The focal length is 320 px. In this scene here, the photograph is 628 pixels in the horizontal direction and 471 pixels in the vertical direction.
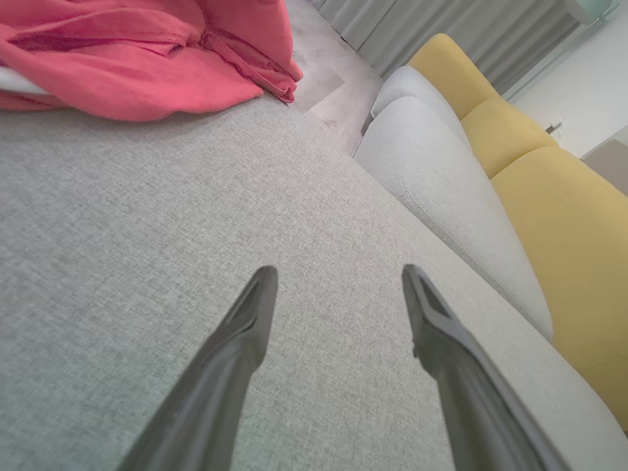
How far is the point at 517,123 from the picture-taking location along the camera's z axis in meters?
1.721

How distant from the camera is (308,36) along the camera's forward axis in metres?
2.285

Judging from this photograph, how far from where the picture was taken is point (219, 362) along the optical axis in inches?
2.76

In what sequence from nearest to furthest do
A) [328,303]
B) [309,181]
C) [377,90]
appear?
[328,303], [309,181], [377,90]

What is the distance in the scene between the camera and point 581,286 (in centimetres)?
76.7

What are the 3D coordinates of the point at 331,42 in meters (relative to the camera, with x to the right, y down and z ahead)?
(0.147, -1.591, 2.687)

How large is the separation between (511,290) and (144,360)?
2.308ft

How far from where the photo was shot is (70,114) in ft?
0.552

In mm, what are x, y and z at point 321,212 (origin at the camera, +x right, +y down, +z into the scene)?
(6, -18, 253)

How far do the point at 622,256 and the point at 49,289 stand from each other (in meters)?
1.075

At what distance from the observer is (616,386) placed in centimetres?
62.6

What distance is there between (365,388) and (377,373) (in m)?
0.015

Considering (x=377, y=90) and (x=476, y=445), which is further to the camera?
(x=377, y=90)

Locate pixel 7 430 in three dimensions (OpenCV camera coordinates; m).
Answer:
(-0.091, 0.058, 0.093)

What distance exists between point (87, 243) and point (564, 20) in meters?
4.034

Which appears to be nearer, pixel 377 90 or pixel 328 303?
pixel 328 303

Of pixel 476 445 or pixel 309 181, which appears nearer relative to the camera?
pixel 476 445

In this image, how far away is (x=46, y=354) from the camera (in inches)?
4.29

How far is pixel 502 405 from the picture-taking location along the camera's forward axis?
5.7 cm

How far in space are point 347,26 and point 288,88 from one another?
3.444 metres

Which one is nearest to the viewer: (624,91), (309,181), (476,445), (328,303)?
(476,445)

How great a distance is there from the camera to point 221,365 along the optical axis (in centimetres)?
7.0

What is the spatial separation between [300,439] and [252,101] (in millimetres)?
280
